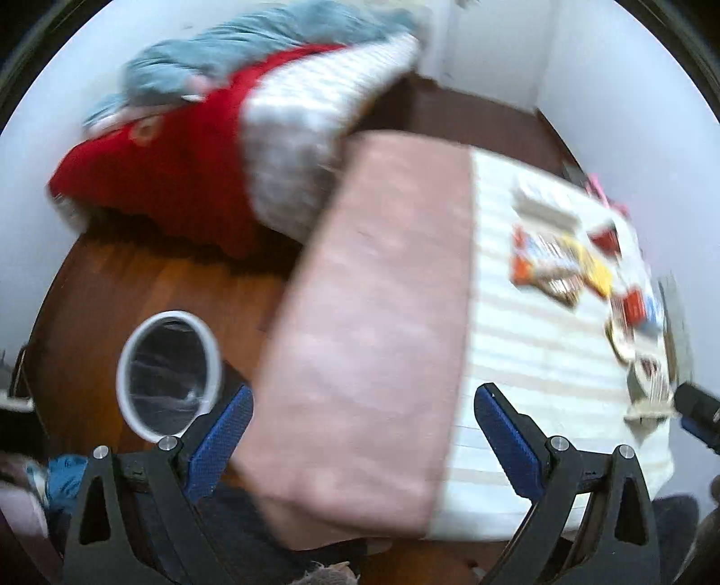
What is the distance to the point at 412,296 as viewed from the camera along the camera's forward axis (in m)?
0.27

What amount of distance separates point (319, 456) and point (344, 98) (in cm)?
58.8

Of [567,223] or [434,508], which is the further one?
[567,223]

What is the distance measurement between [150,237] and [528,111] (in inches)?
111.74

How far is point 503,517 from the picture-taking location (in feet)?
0.54

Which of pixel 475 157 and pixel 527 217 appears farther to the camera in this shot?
pixel 475 157

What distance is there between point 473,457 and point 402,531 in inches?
3.45

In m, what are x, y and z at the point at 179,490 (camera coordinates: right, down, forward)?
(-0.045, 0.046, 0.045)

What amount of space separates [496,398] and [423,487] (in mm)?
146

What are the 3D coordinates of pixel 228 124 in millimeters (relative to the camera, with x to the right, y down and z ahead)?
(-274, -370, 430)

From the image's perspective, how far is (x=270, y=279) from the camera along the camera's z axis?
780 mm

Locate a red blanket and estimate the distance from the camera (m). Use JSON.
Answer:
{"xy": [167, 176], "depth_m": 0.530}

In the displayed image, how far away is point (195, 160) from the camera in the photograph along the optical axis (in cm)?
48.5

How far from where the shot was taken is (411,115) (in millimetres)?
1355

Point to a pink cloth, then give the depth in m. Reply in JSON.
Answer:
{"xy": [374, 315], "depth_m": 0.257}

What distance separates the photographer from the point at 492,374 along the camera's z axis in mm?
229

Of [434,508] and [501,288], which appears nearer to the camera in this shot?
[434,508]

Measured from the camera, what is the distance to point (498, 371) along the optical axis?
0.755ft

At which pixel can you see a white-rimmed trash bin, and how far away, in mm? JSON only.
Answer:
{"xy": [168, 368], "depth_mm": 493}

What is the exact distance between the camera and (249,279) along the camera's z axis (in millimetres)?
781

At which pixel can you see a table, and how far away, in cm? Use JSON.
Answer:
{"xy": [518, 360], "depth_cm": 23.5}
